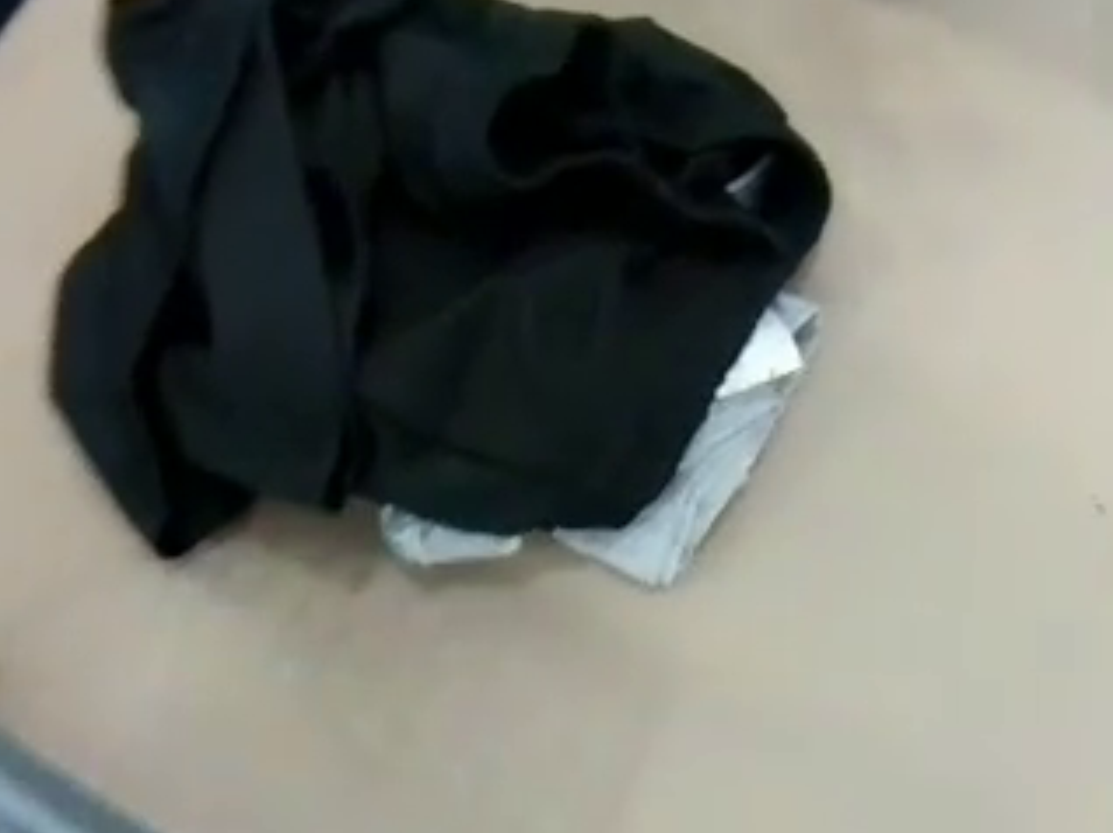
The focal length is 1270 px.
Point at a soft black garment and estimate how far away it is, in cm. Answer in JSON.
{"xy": [442, 257], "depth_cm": 40.8}
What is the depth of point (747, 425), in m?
0.42
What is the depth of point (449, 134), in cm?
38.7
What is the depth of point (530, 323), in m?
0.40
